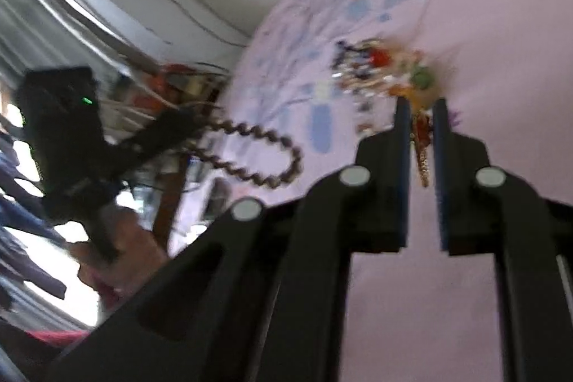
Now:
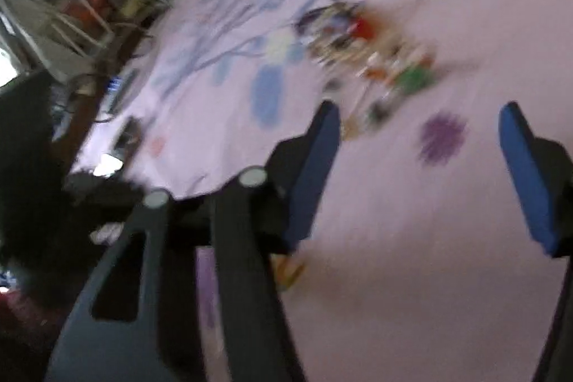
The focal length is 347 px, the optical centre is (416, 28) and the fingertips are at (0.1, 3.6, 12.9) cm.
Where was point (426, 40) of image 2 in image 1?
[429, 52]
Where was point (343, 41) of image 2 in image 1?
[367, 71]
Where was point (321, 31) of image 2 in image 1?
[350, 67]
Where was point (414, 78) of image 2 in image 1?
[421, 87]
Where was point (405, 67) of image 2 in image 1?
[414, 79]
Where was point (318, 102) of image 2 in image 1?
[355, 125]
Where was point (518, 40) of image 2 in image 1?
[497, 34]
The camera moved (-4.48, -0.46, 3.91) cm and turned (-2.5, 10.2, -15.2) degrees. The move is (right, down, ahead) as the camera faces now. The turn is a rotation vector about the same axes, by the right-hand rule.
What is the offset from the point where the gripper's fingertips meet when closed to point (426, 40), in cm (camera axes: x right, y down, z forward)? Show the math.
Match in image 1: (429, 52)
Lens distortion: small
Without the rotation = (429, 52) rotated by (2.5, -10.2, 15.2) degrees = (363, 32)
Parallax in x = 363 − 426 = -63 px
Pixels from centre = 363 − 416 = -53 px
Depth = (focal length × move right − pixels from centre × move ahead) ÷ parallax = (347 × (-4.48) − (-53) × 3.91) ÷ (-63) = (-1554.56 − (-207.23)) ÷ (-63) = -1347.33 ÷ (-63) = 21.4 cm
Right of the camera = (x − centre x) × depth ÷ focal length = (426 − 416) × 21.4 ÷ 347 = 0.6 cm
Down from the camera = (y − centre y) × depth ÷ focal length = (40 − 28) × 21.4 ÷ 347 = 0.7 cm
From the fingertips = (right, down, depth) − fingertips = (0.6, 0.7, 21.4) − (0.1, 3.6, 12.9) = (0.5, -2.9, 8.5) cm
Between the fingers? no
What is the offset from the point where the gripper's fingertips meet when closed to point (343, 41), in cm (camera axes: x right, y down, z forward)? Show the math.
Match in image 1: (367, 71)
Lens distortion: small
Without the rotation = (367, 71) rotated by (2.5, -10.2, 15.2) degrees = (295, 34)
Parallax in x = 295 − 343 = -48 px
Pixels from centre = 295 − 416 = -121 px
Depth = (focal length × move right − pixels from centre × move ahead) ÷ parallax = (347 × (-4.48) − (-121) × 3.91) ÷ (-48) = (-1554.56 − (-473.11)) ÷ (-48) = -1081.45 ÷ (-48) = 22.5 cm
Right of the camera = (x − centre x) × depth ÷ focal length = (343 − 416) × 22.5 ÷ 347 = -4.7 cm
Down from the camera = (y − centre y) × depth ÷ focal length = (41 − 28) × 22.5 ÷ 347 = 0.8 cm
From the fingertips = (right, down, depth) − fingertips = (-4.7, 0.8, 22.5) − (0.1, 3.6, 12.9) = (-4.8, -2.8, 9.6) cm
Between the fingers? no
